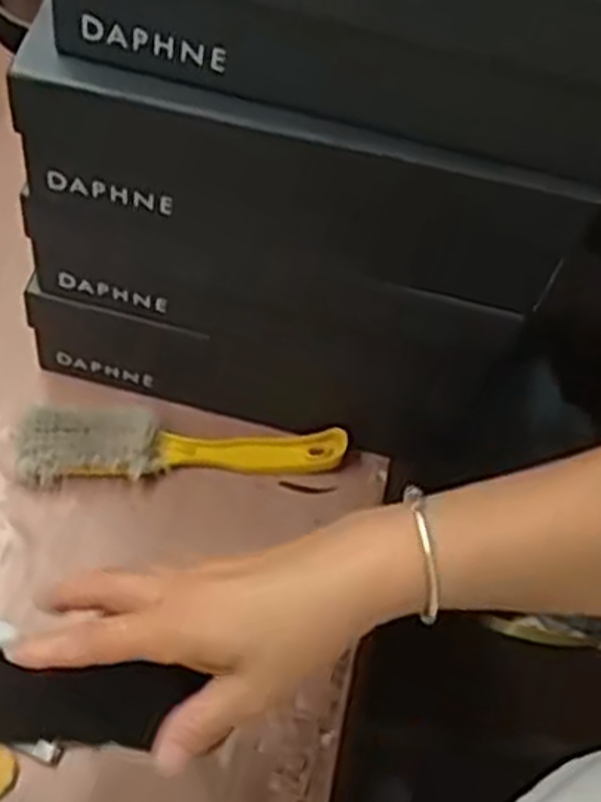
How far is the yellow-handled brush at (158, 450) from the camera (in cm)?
71.1
